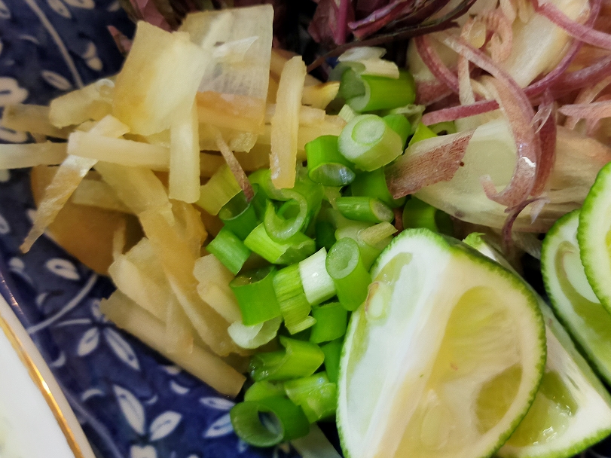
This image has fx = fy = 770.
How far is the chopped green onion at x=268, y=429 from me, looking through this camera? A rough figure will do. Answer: 127 mm.
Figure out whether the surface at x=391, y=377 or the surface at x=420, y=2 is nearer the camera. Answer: The surface at x=391, y=377.
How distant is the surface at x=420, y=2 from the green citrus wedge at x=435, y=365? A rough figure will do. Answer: 63 mm.
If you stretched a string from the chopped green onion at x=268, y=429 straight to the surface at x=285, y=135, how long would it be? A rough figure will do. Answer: 49 mm.
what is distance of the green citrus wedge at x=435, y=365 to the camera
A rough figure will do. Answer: 116 mm.
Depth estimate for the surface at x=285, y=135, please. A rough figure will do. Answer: 129 mm.
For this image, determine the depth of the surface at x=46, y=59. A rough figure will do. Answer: 132 mm.
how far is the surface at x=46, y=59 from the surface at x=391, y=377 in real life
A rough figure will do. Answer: 80 mm.
